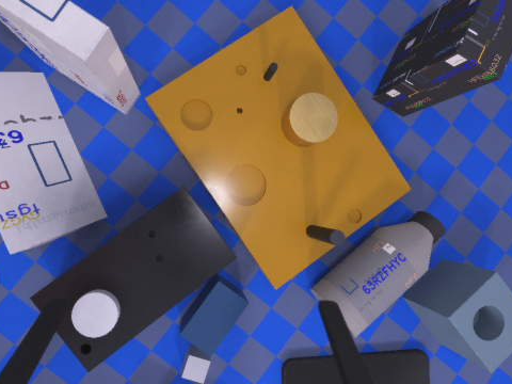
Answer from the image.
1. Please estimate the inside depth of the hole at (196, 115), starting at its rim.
~0.5 cm
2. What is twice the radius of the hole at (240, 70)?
~1.0 cm
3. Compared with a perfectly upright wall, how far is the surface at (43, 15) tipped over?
~90°
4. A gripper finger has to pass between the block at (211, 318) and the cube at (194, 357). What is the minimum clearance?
~1.1 cm
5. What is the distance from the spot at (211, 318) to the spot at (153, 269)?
~6.7 cm
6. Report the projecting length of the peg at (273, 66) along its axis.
~2.4 cm
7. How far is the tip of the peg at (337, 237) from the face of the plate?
~5.3 cm
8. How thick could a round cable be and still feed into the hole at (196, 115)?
~3.0 cm
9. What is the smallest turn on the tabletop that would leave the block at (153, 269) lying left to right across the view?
~37°
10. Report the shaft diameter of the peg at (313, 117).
~4.4 cm
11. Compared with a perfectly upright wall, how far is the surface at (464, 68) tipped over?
~0°
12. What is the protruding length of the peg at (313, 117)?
~2.7 cm
